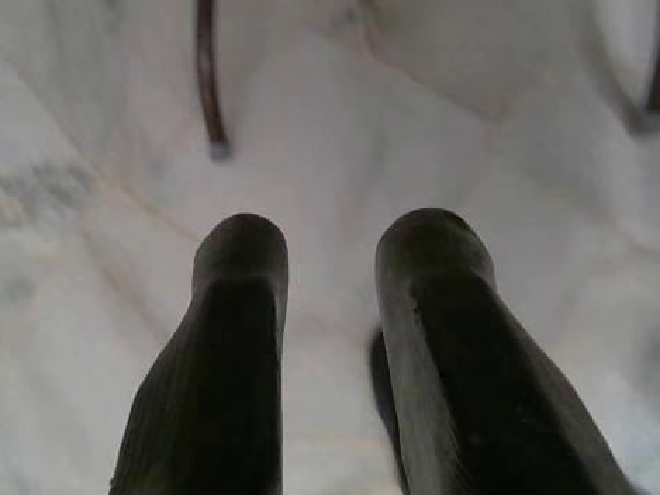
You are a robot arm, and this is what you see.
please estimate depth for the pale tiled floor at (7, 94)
Roughly 715mm.
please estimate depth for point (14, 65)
Roughly 721mm.
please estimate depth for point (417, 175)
Roughly 631mm.
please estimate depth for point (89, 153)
Roughly 683mm.
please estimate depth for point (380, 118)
Roughly 640mm.
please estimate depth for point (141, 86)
Roughly 685mm.
